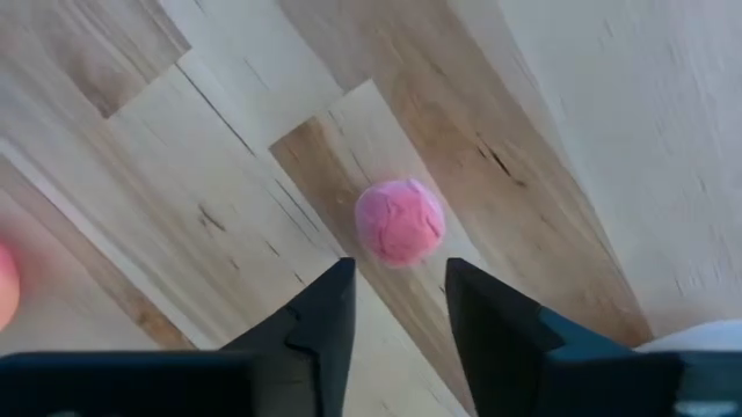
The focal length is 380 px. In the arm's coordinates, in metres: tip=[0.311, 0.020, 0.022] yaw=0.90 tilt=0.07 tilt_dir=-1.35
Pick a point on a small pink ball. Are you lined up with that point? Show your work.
Small pink ball: at (400, 224)
Spot straight below the gripper: (407, 252)
Gap right in the picture ≈ -0.002 m
Gap up in the picture ≈ 0.010 m
Picture right, in the arm's axes = (cos(yaw), sin(yaw)) = (cos(0.90), sin(0.90)) = (0.622, 0.783)
Picture up, in the arm's axes = (-sin(yaw), cos(yaw)) = (-0.783, 0.622)
Move = gap right · picture right + gap up · picture up = -0.002 · (0.622, 0.783) + 0.010 · (-0.783, 0.622) = (-0.009, 0.005) m
New position = tip + move = (0.311, 0.020) + (-0.009, 0.005) = (0.302, 0.025) m
Length of the move = √((-0.009)² + 0.005²) = 0.010 m
Lined up (within 0.02 m)? 0.010 < 0.02, so yes
